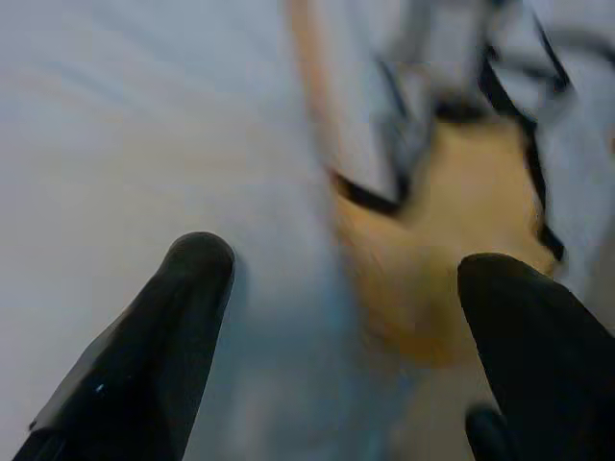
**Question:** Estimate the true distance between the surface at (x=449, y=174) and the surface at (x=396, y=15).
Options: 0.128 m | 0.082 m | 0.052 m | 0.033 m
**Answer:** 0.052 m

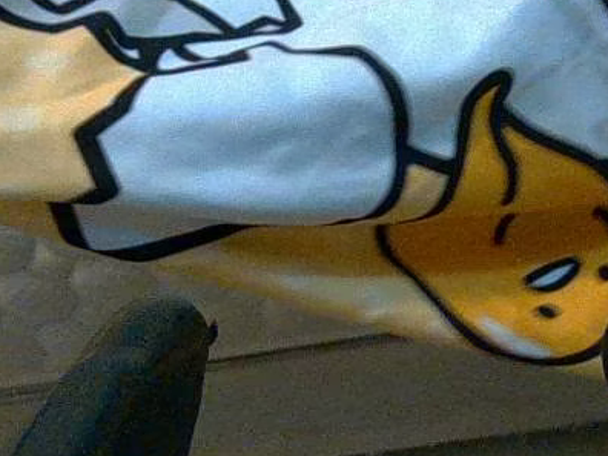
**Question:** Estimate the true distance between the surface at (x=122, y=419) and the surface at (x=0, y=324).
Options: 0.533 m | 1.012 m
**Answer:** 0.533 m

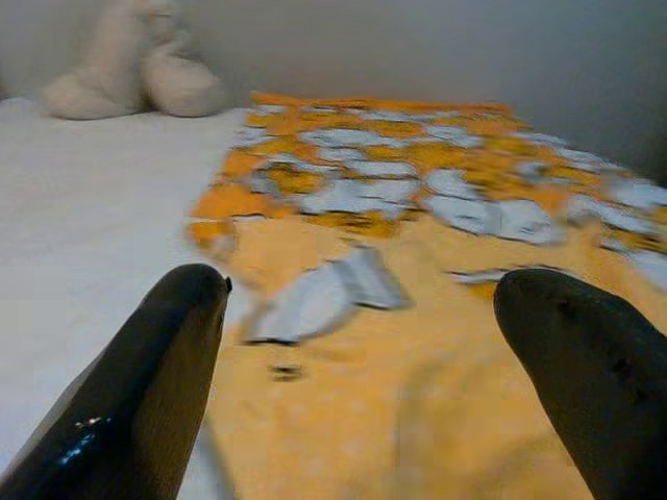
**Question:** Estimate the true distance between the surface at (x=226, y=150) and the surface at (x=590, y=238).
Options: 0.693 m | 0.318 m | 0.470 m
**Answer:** 0.693 m

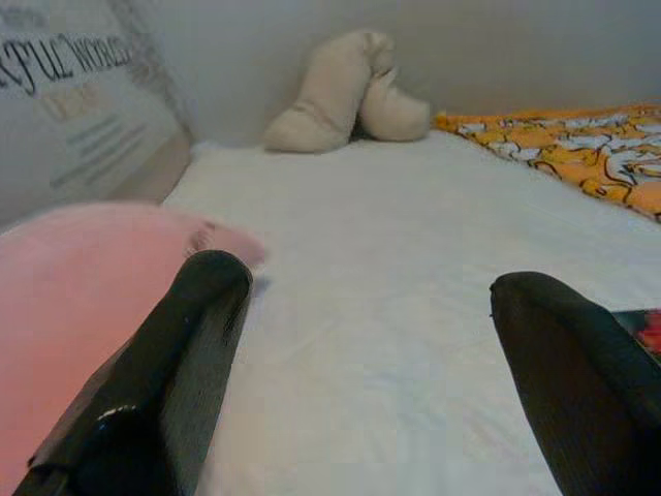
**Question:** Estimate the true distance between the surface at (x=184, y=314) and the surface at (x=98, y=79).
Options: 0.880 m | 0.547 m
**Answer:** 0.880 m

